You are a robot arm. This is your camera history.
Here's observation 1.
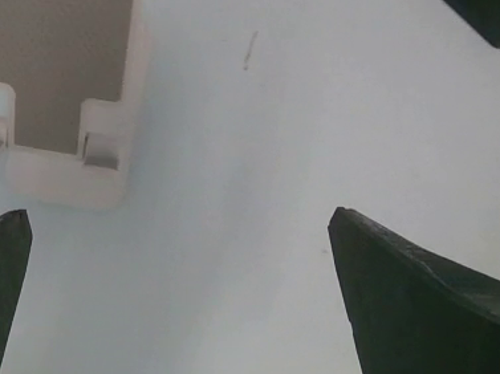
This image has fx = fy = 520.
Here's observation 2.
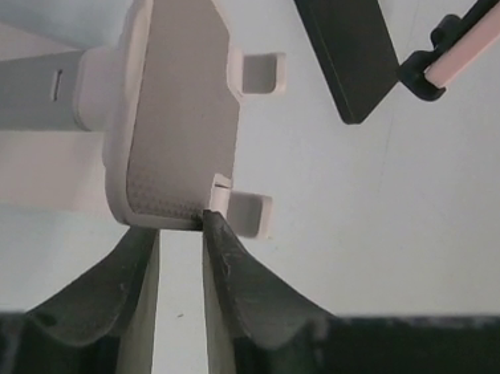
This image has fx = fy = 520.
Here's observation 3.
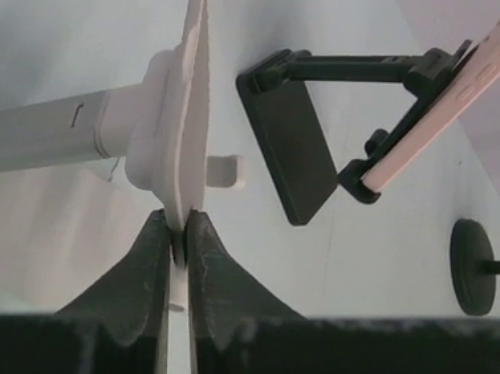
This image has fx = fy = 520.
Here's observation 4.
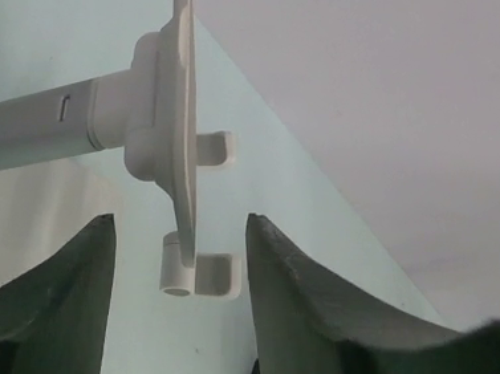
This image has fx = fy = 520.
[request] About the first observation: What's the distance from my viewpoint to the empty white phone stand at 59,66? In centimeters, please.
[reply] The scene depth at the empty white phone stand at 59,66 is 19.8cm.
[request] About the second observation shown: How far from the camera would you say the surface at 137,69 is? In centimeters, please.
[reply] The surface at 137,69 appears at a camera distance of 10.6cm.
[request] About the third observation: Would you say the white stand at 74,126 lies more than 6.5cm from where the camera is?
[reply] Yes.
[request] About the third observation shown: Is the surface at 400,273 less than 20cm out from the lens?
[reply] No.
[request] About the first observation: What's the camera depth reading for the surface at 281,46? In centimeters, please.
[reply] Measured from the camera, the surface at 281,46 is 31.1cm away.
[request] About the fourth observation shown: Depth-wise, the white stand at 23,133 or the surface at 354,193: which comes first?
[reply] In the depth comparison of the white stand at 23,133 and the surface at 354,193, the closer one is the white stand at 23,133.
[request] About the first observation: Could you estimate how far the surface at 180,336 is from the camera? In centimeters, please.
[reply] The surface at 180,336 lies at roughly 28.7cm from the camera.
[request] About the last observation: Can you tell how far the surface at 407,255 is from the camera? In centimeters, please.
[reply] The z-distance from the camera to the surface at 407,255 is 69.4cm.
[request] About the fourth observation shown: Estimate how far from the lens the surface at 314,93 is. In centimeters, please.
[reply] The surface at 314,93 sits 45.2cm from the camera.
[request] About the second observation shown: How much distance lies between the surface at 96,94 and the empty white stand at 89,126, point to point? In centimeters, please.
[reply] The surface at 96,94 and the empty white stand at 89,126 are 0.9cm apart.
